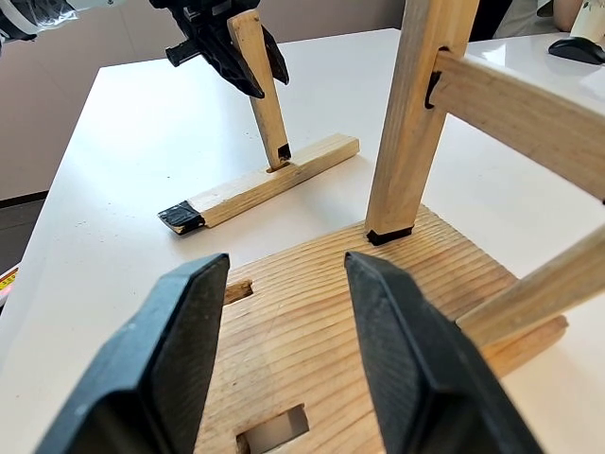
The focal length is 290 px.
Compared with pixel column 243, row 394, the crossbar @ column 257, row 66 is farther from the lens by 91 mm.
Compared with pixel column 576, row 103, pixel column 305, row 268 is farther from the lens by 102 mm.
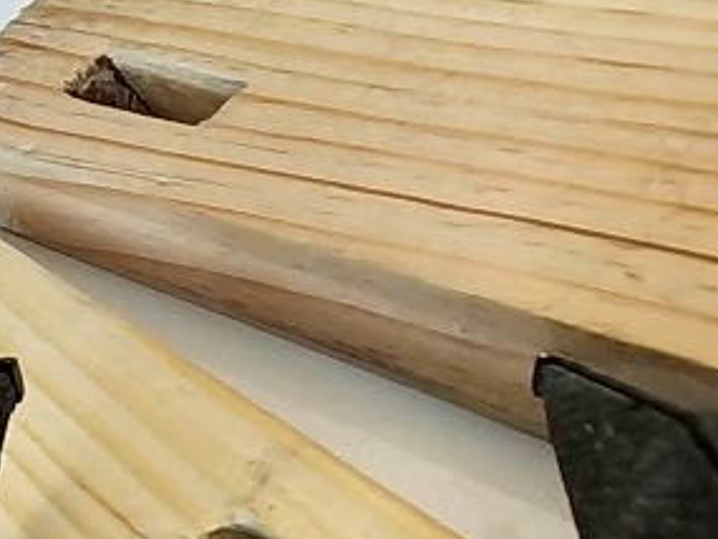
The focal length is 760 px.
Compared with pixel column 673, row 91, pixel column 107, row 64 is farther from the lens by 27 mm.
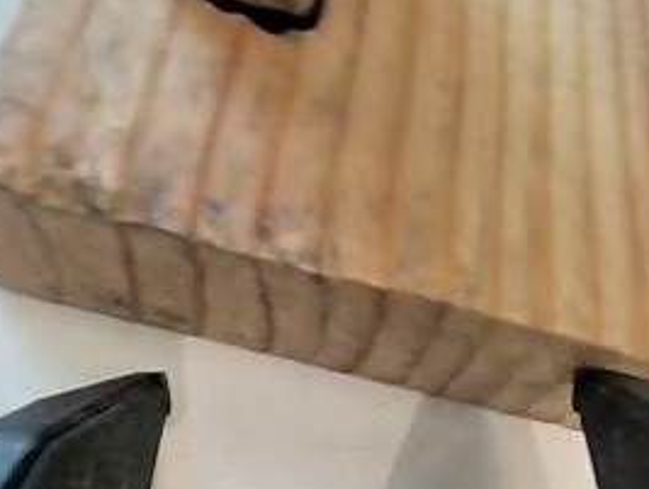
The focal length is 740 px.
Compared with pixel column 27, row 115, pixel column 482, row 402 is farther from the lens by 24 mm.
